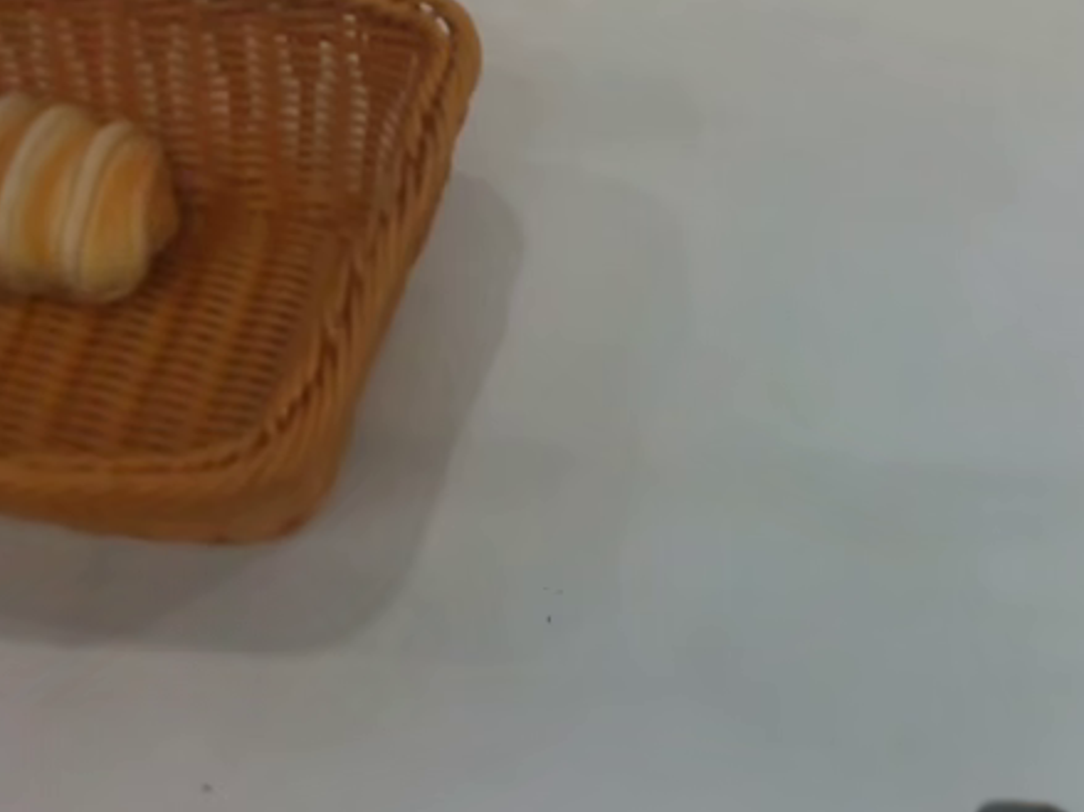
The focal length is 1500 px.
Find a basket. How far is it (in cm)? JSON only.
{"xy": [181, 413], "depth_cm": 47.9}
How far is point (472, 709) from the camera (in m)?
0.445
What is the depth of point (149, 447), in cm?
47.1
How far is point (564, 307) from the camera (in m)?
0.526
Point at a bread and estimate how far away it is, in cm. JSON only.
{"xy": [72, 193], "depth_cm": 47.3}
